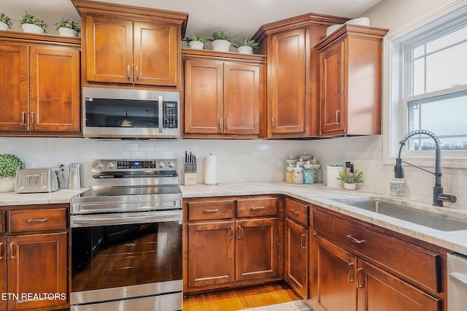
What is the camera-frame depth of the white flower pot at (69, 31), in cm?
228.1
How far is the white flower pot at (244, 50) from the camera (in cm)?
268.6
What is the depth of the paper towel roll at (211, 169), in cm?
269.1
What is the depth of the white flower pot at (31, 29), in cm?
219.7
